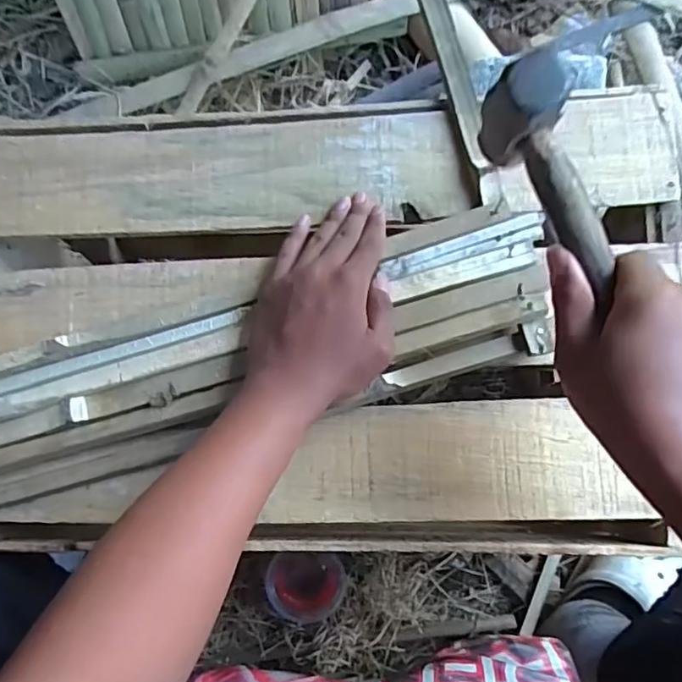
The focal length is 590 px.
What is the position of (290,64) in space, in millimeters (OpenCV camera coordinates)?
(-79, -405, 951)

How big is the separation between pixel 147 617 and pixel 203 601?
0.040 meters

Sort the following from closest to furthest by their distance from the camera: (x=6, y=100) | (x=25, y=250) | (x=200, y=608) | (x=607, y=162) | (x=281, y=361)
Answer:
(x=200, y=608)
(x=281, y=361)
(x=607, y=162)
(x=25, y=250)
(x=6, y=100)

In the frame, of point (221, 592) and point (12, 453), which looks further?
point (12, 453)

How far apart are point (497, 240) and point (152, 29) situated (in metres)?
0.684

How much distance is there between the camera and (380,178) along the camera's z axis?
511 mm

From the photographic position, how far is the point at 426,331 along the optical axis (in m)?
0.453

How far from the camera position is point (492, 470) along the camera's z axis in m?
0.453

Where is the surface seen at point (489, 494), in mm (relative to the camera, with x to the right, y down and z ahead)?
(113, 120, 448)

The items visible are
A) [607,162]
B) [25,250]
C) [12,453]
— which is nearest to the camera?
[12,453]

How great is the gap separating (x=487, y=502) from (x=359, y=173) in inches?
11.19

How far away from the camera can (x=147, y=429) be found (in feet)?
1.491

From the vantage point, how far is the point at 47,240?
2.011 ft

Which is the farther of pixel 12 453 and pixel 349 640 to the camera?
pixel 349 640

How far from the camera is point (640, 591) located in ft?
2.055

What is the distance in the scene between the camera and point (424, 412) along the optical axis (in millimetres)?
468

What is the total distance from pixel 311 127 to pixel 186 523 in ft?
1.151

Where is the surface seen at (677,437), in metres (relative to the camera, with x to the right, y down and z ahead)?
(0.171, 0.051, 0.309)

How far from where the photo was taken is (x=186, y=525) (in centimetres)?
30.9

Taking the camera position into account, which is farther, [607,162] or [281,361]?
[607,162]

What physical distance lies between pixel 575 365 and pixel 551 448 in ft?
0.431

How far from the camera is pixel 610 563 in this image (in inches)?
26.68

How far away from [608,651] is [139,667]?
511 mm
